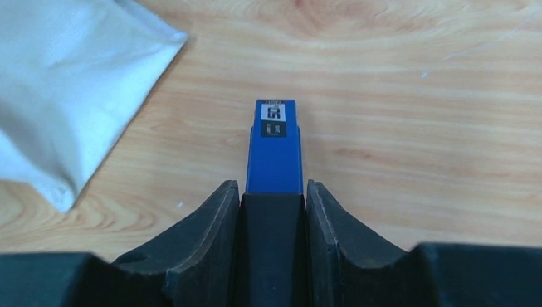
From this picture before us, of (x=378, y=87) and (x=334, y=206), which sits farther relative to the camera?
(x=378, y=87)

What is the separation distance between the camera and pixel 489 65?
0.229 metres

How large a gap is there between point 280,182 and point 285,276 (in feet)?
0.130

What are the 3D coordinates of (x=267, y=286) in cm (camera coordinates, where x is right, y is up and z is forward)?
(-0.1, -4.2, 11.2)

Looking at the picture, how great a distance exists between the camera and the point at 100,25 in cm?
20.4

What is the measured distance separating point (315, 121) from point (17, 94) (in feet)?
0.596

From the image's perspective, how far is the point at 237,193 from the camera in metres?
0.141

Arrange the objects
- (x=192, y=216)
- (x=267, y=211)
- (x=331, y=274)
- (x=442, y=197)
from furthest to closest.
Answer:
1. (x=442, y=197)
2. (x=267, y=211)
3. (x=192, y=216)
4. (x=331, y=274)

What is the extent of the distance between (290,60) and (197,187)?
0.108m

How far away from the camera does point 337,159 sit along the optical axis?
0.756 feet

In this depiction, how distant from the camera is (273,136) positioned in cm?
16.9

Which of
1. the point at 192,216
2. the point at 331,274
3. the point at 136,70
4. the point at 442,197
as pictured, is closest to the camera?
the point at 331,274

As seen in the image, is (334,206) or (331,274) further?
(334,206)

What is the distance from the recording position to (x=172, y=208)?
0.782ft

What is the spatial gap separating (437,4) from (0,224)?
34.4 cm

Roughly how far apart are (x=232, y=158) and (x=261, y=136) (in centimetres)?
7.5

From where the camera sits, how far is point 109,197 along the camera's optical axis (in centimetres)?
24.6

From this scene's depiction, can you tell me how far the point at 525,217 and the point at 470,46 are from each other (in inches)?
4.44

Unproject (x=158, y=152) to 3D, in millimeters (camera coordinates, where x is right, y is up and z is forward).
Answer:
(-78, 1, 247)

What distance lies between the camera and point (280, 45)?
251 millimetres

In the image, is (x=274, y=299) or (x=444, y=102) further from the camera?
(x=444, y=102)

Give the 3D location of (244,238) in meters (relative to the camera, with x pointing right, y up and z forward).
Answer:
(-0.009, -0.029, 0.122)

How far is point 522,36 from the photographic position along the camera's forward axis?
0.230m
